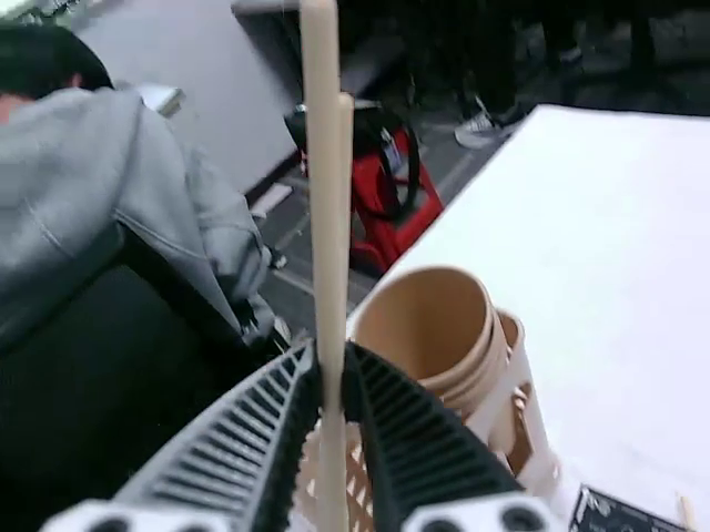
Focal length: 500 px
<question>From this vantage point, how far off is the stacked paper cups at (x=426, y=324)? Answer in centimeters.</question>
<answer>It's 29.2 centimeters away.</answer>
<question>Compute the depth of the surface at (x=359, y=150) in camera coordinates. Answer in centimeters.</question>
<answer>The surface at (x=359, y=150) sits about 143.3 centimeters away.</answer>
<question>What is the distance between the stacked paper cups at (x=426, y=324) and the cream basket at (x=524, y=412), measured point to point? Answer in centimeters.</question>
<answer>The distance is about 7.7 centimeters.</answer>
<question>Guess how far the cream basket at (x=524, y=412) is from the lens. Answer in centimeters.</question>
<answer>29.4 centimeters or so.</answer>
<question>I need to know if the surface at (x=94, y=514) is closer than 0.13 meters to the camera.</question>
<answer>yep</answer>
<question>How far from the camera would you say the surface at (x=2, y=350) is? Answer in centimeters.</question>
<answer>Somewhere near 49.5 centimeters.</answer>
